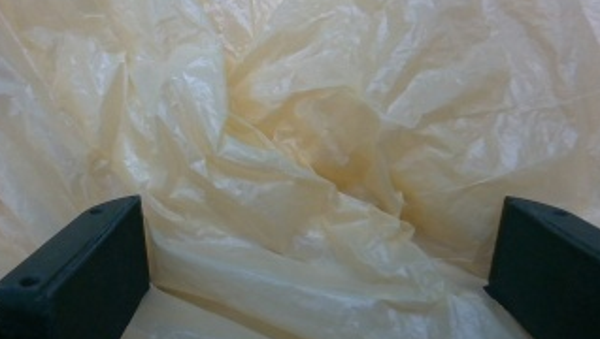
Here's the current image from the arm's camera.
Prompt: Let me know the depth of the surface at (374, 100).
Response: 95 millimeters

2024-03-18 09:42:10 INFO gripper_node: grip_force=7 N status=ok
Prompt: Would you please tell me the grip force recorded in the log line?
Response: 7 N

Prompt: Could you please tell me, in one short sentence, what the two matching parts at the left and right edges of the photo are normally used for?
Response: They are gripper fingers, normally used for grasping and holding objects.

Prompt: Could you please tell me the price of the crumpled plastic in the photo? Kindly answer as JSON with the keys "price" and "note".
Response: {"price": null, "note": "The price can't be told from the photo."}

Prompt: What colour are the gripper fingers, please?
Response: Very dark, almost black

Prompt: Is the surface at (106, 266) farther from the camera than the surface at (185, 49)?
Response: No

